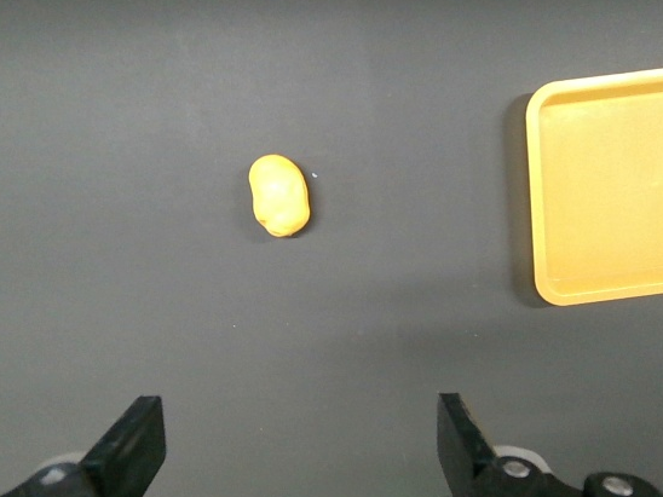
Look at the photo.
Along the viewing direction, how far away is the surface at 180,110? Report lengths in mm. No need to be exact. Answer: 550
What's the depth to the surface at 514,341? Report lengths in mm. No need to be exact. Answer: 600
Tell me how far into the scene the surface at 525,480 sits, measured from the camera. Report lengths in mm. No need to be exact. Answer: 101
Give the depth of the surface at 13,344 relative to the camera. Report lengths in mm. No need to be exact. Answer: 592
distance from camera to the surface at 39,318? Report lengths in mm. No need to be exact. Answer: 587
